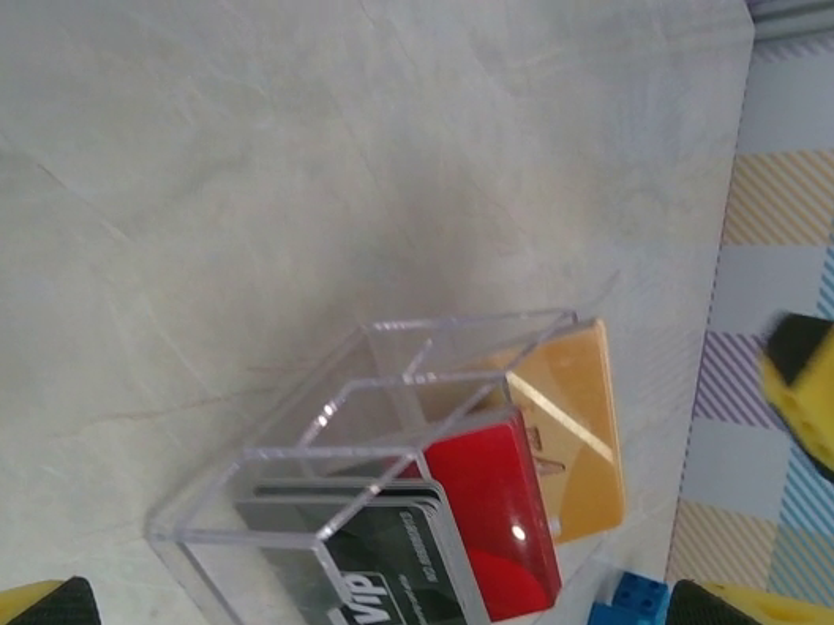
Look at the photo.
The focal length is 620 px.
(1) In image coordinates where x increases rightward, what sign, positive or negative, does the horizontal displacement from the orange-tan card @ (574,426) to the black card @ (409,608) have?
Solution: negative
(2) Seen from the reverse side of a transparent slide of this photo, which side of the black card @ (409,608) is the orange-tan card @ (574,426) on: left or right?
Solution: left
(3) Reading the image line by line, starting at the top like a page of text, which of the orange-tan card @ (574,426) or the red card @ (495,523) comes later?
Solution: the red card
